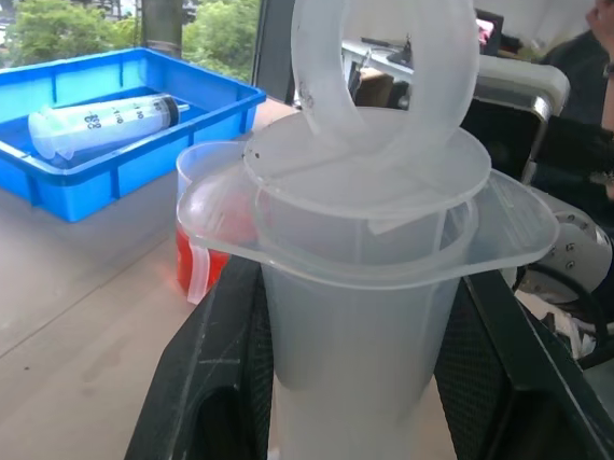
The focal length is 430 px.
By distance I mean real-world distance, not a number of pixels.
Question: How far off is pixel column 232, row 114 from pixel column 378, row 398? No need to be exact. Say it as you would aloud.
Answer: forty-eight centimetres

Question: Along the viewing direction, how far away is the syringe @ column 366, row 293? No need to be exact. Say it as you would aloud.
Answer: six centimetres

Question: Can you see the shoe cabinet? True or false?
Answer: false

